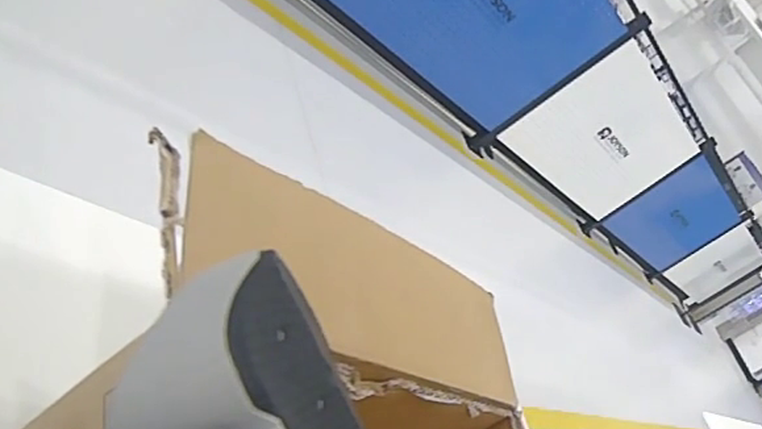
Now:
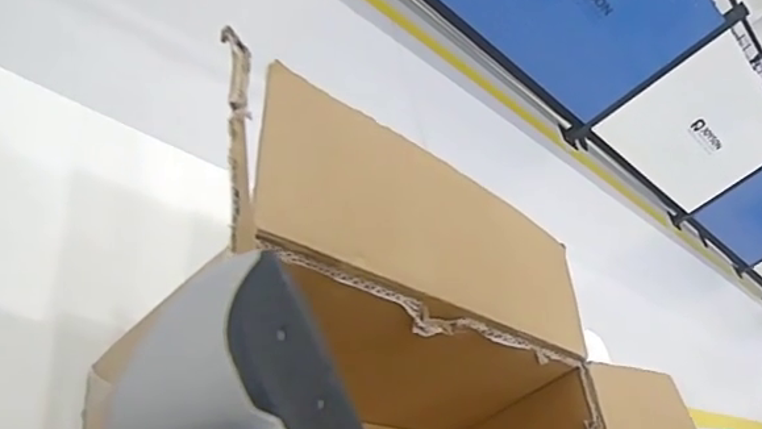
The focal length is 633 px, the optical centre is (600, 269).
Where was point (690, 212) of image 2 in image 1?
[599, 220]
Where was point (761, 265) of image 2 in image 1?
[670, 270]
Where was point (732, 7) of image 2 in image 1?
[634, 17]
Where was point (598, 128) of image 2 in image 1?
[503, 136]
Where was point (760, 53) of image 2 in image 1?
[664, 63]
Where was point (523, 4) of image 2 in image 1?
[422, 9]
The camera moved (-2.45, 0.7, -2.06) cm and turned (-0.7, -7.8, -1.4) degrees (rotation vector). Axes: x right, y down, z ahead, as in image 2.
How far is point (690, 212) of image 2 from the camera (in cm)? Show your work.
Match in image 1: (599, 220)
Lens distortion: small
Without the rotation = (599, 220) rotated by (0.7, 7.8, 1.4) degrees = (687, 213)
Disparity in x = 687 - 690 = -3 px, too small to triangulate
Estimated depth ≈ 400.8 cm
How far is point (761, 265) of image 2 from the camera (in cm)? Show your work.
Match in image 1: (670, 270)
Lens distortion: small
Without the rotation = (670, 270) rotated by (0.7, 7.8, 1.4) degrees = (759, 265)
Disparity in x = 759 - 761 = -2 px, too small to triangulate
Estimated depth ≈ 486.3 cm
